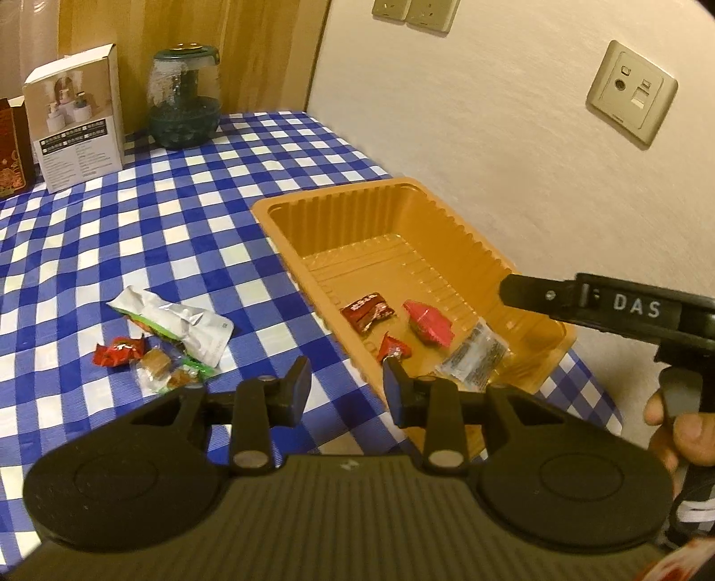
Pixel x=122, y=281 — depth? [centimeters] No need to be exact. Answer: Around 27cm
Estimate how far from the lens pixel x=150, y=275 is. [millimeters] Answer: Around 287mm
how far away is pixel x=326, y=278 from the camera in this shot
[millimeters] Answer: Around 333mm
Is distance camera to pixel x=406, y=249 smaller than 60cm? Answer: Yes
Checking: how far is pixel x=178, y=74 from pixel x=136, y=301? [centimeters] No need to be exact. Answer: Around 34cm
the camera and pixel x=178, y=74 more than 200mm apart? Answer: Yes
